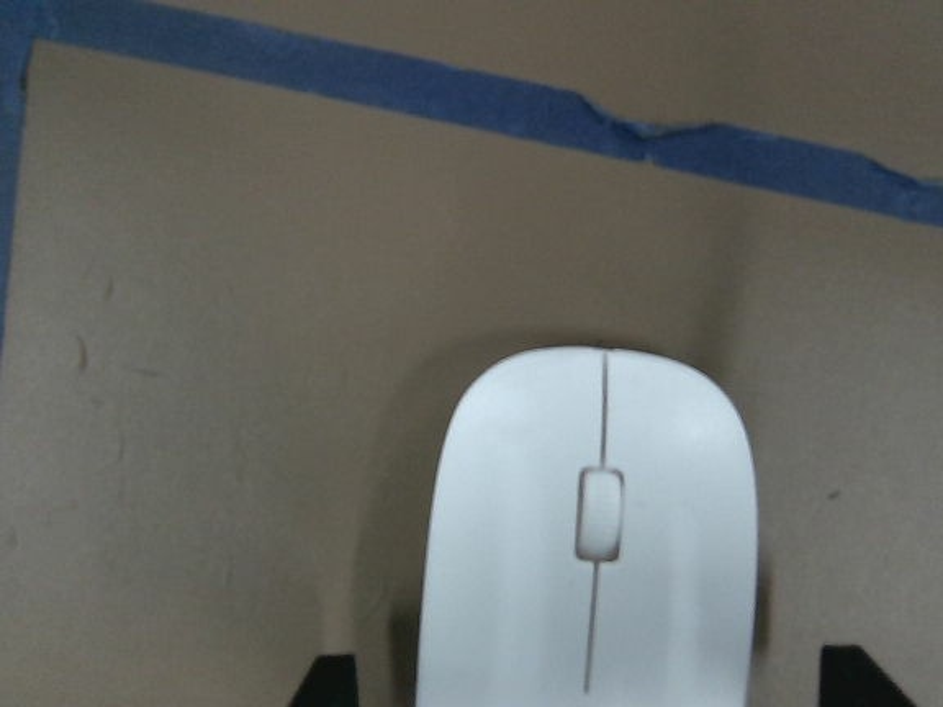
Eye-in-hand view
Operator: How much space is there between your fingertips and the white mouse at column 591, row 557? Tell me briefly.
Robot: Straight-line range from the fingertips to the white mouse at column 591, row 557: 39mm.
